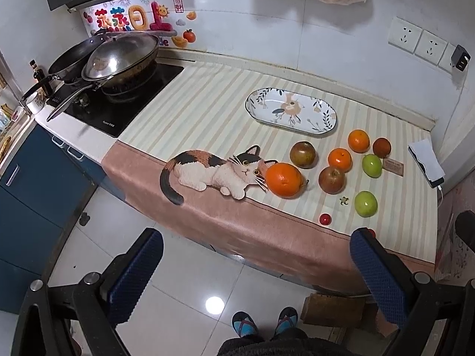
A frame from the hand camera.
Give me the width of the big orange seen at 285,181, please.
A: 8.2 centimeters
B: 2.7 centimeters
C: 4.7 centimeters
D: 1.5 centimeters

A

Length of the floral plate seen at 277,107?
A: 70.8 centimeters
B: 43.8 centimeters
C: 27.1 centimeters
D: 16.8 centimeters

C

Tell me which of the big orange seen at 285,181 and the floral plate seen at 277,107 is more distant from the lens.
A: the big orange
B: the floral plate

B

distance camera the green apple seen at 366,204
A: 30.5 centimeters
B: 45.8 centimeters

B

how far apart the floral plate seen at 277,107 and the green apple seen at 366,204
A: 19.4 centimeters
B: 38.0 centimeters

B

